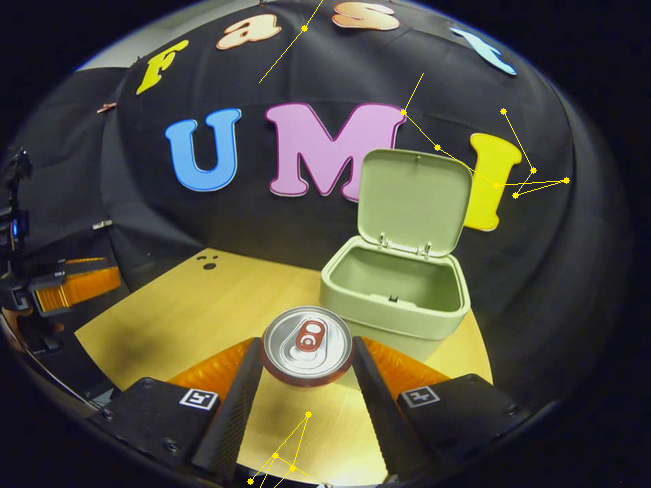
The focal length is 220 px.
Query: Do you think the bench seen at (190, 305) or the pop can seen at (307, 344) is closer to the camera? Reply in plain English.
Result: The pop can is the nearer one.
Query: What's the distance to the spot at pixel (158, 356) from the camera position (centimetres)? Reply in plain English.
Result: Estimated at 34.2 centimeters.
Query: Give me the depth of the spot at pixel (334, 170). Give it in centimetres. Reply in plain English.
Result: Roughly 51.6 centimeters from the viewpoint.
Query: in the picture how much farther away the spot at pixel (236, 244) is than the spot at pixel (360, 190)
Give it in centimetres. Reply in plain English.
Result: Depth difference is 43.7 centimeters.
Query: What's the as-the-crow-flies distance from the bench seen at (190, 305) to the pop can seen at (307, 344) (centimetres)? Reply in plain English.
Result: I'd say 61.6 centimeters.
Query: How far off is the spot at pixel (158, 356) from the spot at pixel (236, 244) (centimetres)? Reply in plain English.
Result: About 56.7 centimeters apart.
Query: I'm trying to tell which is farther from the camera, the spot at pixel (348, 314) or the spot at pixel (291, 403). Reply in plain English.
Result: The spot at pixel (291, 403), I'd say.
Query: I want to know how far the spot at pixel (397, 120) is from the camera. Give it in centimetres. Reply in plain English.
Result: 40.5 centimeters or so.
